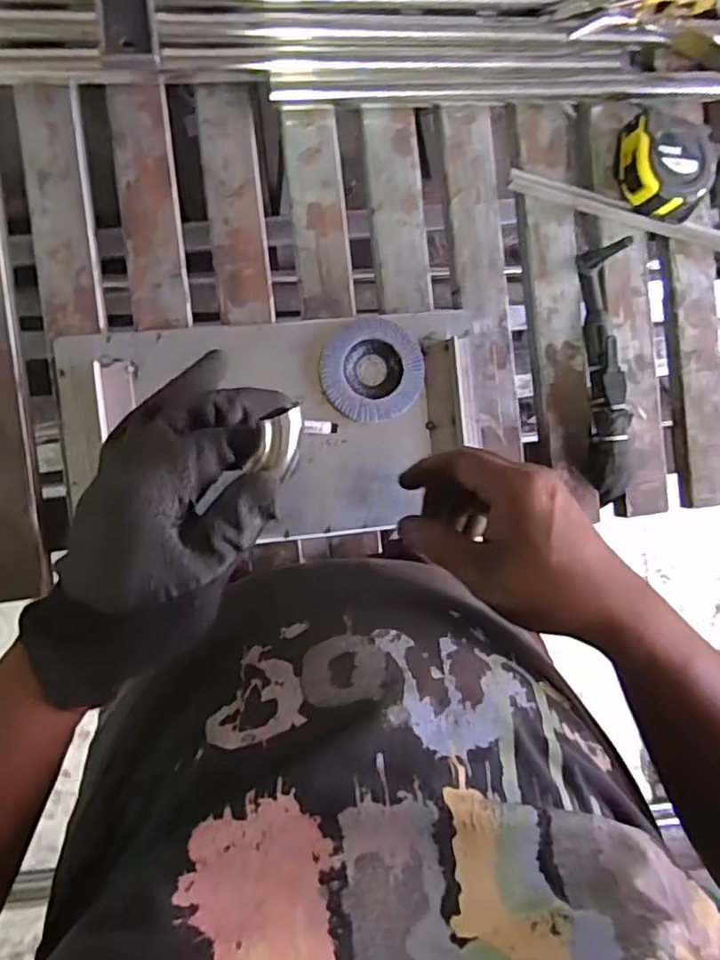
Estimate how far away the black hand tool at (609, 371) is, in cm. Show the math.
Edge pixels: (605, 246), (602, 507)
Actual span across the line of sight ~ 26.1 cm
Span in pixels = sqrt((605 - 602)**2 + (507 - 246)**2) = 261 px
Focal length ~ 640 px
Distance from the camera = focal length * actual span / span in pixels = 640 * 26.1 / 261 = 64.0 cm
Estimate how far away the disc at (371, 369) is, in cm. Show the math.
Edge pixels: (371, 315), (371, 423)
Actual span across the line of sight ~ 10.2 cm
Span in pixels = 423 - 315 = 108 px
Distance from the camera = focal length * actual span / span in pixels = 640 * 10.2 / 108 = 60.4 cm
